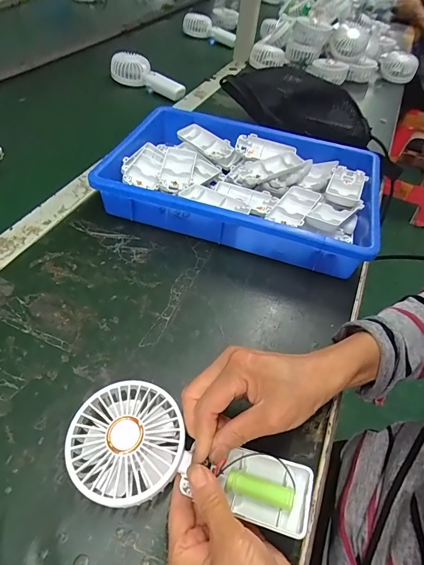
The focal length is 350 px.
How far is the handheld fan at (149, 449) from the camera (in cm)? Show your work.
Endpoints: (65, 436), (313, 479)
Physical span ≈ 18.7 cm
Span in pixels = √((313 - 65)² + (479 - 436)²) = 252 px
Depth = focal length · physical span / span in pixels = 350 · 18.7 / 252 = 26.0 cm
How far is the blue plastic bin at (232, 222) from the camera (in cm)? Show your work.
Endpoints: (93, 168), (380, 248)
Physical span ≈ 43.5 cm
Span in pixels = √((380 - 93)² + (248 - 168)²) = 298 px
Depth = focal length · physical span / span in pixels = 350 · 43.5 / 298 = 51.1 cm
